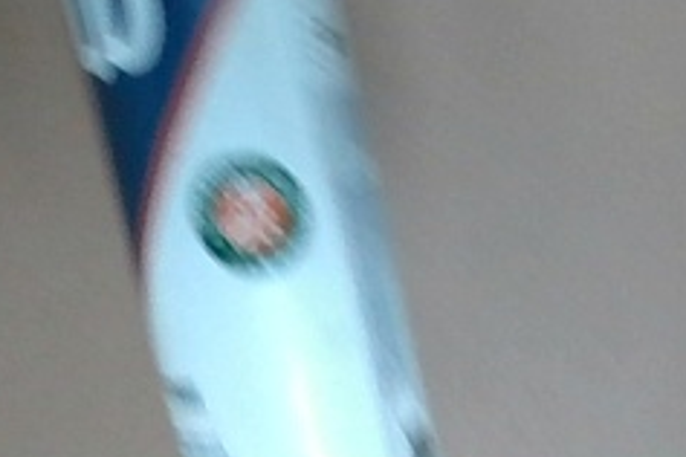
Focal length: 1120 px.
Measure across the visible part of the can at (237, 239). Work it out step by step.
True span: about 6.4 cm
Endpoints: (137, 265), (381, 204)
Span in the image = sqrt((381 - 137)^2 + (265 - 204)^2) = 252 px
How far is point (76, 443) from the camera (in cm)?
37.0
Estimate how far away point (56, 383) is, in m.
0.368
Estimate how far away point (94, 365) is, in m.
0.367
